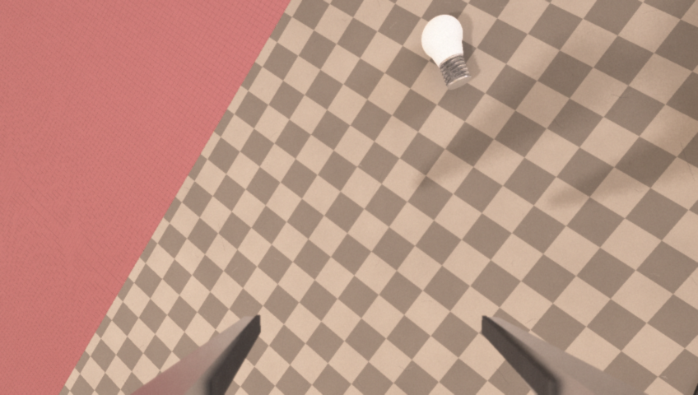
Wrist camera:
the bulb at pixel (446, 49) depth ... 8.0 inches
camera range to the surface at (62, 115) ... 48.6 inches
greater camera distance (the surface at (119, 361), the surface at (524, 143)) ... The surface at (119, 361)
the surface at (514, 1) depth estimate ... 8.4 inches
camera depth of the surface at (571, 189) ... 8.1 inches
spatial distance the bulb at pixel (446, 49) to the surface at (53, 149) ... 64.5 inches
